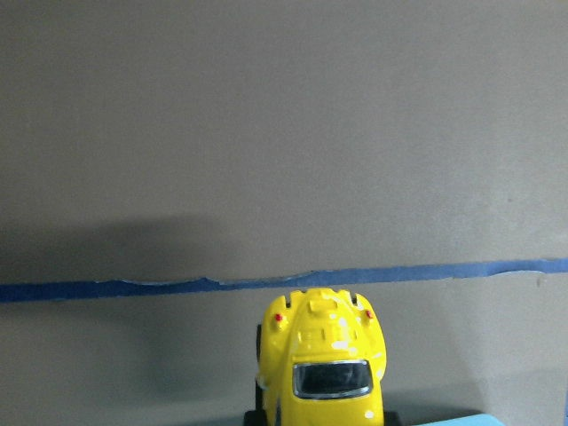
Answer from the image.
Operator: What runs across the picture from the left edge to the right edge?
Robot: A strip of blue tape
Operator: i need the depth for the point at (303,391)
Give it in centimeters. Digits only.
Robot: 12.3
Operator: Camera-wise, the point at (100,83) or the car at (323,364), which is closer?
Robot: car at (323,364)
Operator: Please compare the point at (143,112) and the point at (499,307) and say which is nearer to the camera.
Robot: point at (143,112)
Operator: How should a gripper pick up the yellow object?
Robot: Grip it gently by its sides
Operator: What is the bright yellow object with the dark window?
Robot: It is a toy car.
